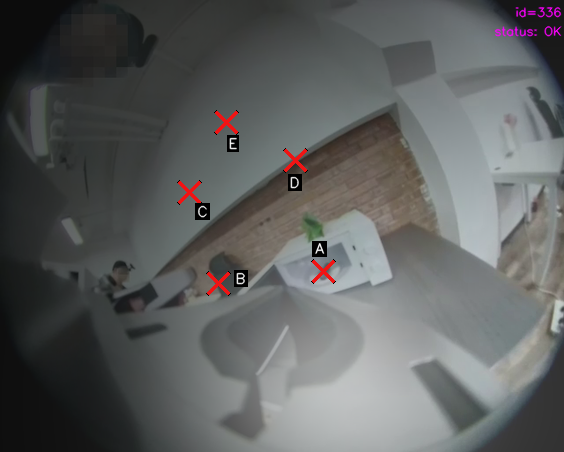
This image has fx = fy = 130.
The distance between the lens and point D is 27.7 in.
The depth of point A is 22.8 in.
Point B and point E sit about 52.6 in from each other.
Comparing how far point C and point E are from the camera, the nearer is point E.
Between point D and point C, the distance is 37.1 in.
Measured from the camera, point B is 43.6 in away.
